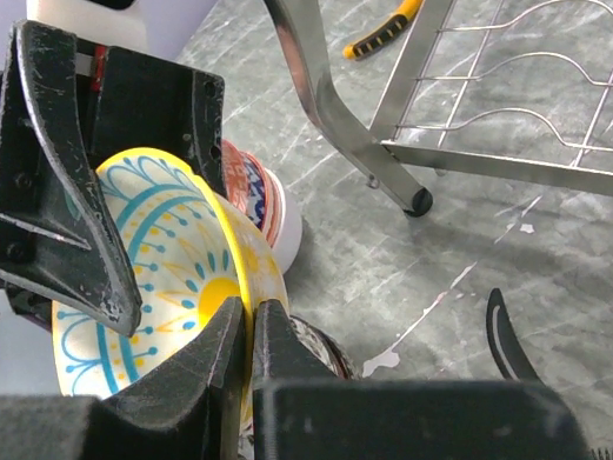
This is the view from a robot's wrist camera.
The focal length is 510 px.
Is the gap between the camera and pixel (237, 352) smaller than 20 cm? yes
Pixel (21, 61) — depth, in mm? 182 mm
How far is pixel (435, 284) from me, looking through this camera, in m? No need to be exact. 0.36 m
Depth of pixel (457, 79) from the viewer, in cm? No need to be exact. 41 cm
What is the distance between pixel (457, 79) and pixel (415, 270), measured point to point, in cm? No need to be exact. 16 cm
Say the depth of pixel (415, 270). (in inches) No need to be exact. 15 in
